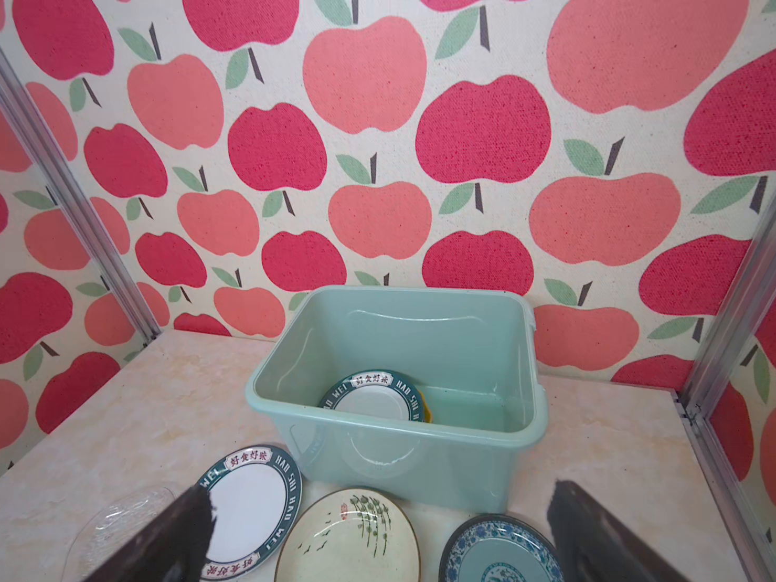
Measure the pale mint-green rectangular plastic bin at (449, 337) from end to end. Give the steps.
Real size ~ 35.2 cm
Edges: (246, 392), (547, 404)
Size in pixels = sqrt((547 - 246)**2 + (404 - 392)**2) = 301 px
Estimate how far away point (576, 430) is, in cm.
55.0
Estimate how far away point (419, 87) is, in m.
0.496
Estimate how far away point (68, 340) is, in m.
0.776
